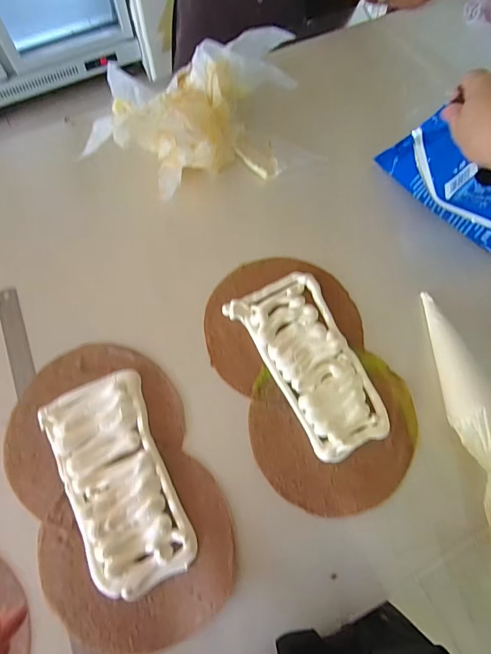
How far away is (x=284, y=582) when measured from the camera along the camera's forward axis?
0.432 m

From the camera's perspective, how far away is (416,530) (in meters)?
0.452

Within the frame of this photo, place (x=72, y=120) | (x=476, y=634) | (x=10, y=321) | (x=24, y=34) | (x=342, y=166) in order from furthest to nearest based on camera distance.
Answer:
(x=24, y=34) → (x=72, y=120) → (x=342, y=166) → (x=10, y=321) → (x=476, y=634)

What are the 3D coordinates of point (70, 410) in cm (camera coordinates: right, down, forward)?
(-21.2, 10.1, 48.2)

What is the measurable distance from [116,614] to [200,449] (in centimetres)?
18.6

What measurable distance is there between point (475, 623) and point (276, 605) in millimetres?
211

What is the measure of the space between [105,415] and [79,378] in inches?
2.61

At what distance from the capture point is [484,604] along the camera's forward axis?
0.420 m

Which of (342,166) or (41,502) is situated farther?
(342,166)

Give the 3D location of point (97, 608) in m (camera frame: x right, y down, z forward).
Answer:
(-0.156, 0.297, 0.419)

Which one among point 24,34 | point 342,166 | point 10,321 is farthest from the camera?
point 24,34

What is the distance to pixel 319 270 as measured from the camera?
0.555m

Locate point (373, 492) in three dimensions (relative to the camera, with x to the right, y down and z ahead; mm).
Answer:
(150, 194, 465)

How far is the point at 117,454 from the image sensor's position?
1.523 ft

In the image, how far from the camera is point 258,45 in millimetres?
569

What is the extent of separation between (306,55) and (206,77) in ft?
0.879

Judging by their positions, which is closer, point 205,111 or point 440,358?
point 440,358

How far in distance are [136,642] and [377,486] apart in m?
0.307

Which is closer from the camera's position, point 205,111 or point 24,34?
point 205,111

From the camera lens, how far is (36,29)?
1691mm

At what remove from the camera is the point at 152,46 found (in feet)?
5.520

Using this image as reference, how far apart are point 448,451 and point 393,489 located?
86 mm

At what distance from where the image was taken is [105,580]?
42.0 cm
